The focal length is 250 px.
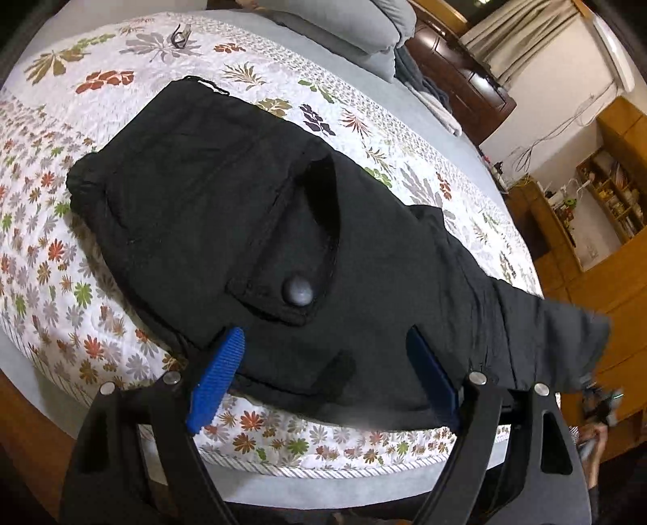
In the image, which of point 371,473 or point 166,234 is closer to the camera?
point 166,234

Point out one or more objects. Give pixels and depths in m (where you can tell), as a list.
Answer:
- dark cabinet [461, 76]: 1.245 m
- round button [297, 290]
- floral quilt [60, 250]

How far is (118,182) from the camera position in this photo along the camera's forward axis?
9.1cm

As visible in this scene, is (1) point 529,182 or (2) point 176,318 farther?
(1) point 529,182

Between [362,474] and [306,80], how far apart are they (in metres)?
0.629

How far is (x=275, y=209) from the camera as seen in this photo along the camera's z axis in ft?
0.476

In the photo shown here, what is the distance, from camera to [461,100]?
1379 mm

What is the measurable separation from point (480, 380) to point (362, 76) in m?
1.013

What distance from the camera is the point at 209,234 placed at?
0.386 ft

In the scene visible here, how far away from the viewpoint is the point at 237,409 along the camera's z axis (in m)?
0.115

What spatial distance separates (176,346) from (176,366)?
0.056 feet

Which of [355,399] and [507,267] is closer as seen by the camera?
[355,399]

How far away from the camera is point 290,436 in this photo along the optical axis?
0.410 ft

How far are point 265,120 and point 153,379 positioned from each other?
0.629 feet

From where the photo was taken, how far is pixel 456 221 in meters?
0.488

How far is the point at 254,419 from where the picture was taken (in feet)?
0.389

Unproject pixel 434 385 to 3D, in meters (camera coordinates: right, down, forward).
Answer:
(0.040, 0.044, 0.076)

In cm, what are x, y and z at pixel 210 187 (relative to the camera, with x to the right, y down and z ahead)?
(-6.5, -4.4, 12.6)
